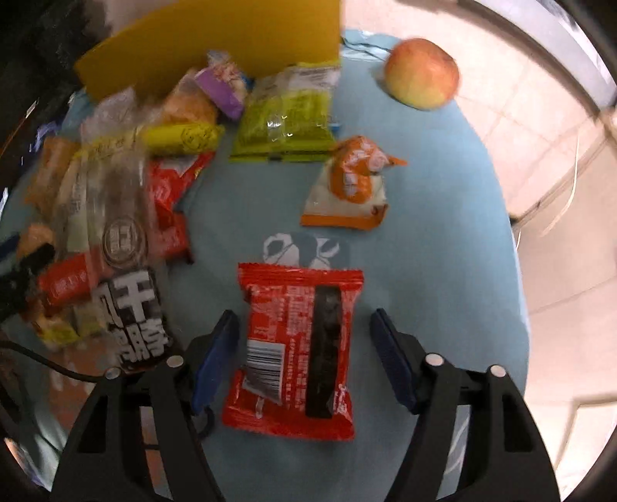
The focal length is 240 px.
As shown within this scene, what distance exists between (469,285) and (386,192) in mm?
83

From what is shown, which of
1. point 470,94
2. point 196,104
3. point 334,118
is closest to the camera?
point 196,104

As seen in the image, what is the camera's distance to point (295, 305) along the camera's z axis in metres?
0.10

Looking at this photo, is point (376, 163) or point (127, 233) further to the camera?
point (376, 163)

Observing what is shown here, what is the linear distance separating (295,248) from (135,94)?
257mm

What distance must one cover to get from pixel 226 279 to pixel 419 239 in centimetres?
12.0

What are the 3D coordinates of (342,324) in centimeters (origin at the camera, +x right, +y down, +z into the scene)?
(1.6, 3.1, 10.0)

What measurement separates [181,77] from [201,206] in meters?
0.17

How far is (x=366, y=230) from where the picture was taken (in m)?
0.14

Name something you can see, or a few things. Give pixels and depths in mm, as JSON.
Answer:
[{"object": "blue cloth", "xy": [431, 231], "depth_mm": 139}]

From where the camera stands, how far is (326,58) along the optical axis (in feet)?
0.54

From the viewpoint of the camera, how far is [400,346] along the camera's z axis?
0.08 m

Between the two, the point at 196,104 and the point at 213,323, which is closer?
the point at 213,323

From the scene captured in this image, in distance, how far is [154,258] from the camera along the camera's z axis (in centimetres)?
9.7

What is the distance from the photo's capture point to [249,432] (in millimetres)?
97

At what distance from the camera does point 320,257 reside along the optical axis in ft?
0.45

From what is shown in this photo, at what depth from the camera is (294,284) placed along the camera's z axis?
0.11 metres

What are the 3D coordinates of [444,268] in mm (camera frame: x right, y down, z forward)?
(86, 10, 129)
